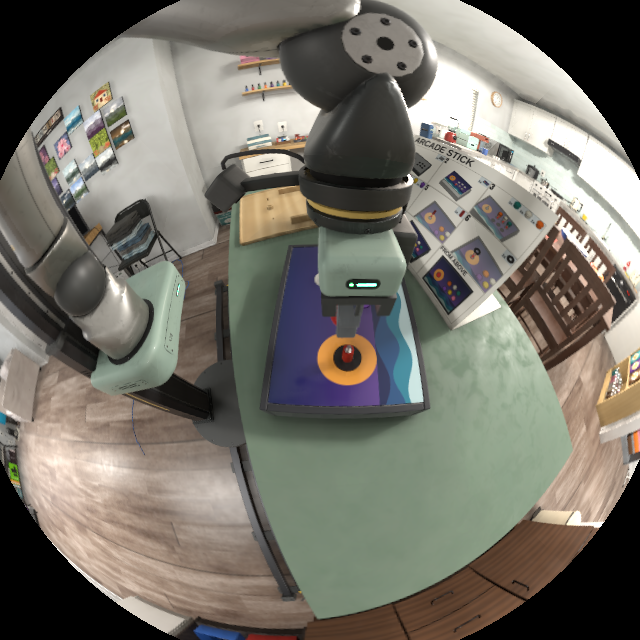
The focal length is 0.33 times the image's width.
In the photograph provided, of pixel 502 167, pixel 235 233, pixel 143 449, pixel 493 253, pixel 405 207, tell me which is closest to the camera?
pixel 405 207

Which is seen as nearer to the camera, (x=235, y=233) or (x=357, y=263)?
(x=357, y=263)

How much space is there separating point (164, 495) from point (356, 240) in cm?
157.3

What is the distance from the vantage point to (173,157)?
104.4cm

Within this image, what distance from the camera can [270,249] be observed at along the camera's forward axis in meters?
0.49

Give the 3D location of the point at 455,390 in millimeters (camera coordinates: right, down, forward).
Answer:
(225, 117, 286)

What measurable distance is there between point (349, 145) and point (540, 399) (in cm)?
53.8

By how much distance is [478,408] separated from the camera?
0.26 meters

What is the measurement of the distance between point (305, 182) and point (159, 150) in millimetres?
1999

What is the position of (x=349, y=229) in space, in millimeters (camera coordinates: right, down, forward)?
(16, -50, 108)

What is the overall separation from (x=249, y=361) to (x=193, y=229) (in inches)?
78.27

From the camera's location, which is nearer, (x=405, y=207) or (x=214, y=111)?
(x=405, y=207)

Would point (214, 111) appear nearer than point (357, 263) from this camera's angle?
No

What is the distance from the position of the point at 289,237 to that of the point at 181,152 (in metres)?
1.70

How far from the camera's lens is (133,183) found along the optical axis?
1.02 m

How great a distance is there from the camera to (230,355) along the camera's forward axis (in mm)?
1215

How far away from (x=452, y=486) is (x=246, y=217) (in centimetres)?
82.6

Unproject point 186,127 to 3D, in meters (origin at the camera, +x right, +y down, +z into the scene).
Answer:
(-1.293, -1.864, 1.115)

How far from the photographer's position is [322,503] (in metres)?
0.21

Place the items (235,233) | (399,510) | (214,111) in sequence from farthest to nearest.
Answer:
(214,111) → (235,233) → (399,510)

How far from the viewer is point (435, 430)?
0.26 meters

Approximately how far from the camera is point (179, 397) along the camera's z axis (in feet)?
1.97

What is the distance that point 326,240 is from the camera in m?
0.11
